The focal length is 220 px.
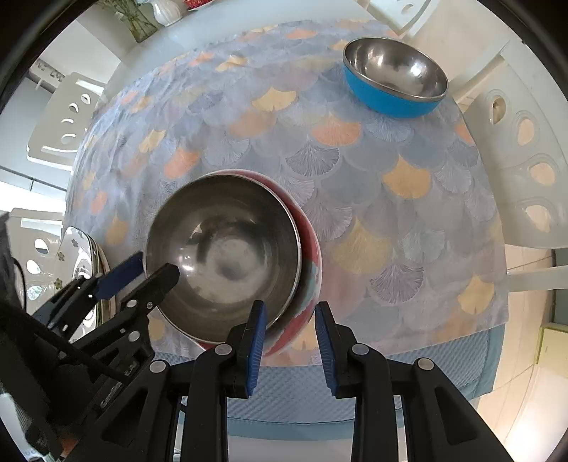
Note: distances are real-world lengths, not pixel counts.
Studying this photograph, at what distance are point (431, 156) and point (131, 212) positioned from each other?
0.385 metres

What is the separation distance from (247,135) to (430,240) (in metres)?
0.228

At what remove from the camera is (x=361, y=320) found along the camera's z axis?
18.9cm

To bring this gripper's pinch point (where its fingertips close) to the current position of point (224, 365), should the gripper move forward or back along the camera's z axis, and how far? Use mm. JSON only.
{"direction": "back", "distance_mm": 60}

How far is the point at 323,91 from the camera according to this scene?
0.216 metres

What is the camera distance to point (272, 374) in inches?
7.79

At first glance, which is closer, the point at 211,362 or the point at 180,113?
the point at 211,362

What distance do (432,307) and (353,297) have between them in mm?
85

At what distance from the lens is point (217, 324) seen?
0.461 feet

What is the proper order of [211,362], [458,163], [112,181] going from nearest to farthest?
[211,362] → [458,163] → [112,181]

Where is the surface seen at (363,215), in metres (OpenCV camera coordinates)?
(0.074, -0.035, 0.197)

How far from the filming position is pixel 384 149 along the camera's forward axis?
0.198 meters

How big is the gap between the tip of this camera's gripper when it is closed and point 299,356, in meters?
0.092

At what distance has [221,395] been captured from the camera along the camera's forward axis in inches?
2.22

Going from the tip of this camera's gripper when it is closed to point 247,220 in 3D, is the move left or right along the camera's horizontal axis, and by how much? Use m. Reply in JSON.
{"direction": "left", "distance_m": 0.027}

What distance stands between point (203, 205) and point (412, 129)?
9.34 inches

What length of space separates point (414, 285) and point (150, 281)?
222mm

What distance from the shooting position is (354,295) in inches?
7.57

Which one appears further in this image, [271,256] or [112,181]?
[112,181]

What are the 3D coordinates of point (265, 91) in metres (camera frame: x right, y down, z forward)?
(-0.026, -0.210, 0.229)

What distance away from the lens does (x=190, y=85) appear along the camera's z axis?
25.8 cm

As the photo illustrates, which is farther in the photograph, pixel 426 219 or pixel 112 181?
pixel 112 181

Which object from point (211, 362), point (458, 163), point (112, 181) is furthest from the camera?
point (112, 181)

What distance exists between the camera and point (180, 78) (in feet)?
0.879

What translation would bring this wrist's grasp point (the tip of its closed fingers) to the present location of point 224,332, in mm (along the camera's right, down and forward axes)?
(-42, 17, 8)

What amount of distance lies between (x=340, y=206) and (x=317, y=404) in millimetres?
203

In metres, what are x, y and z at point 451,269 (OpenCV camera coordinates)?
(0.169, 0.017, 0.176)
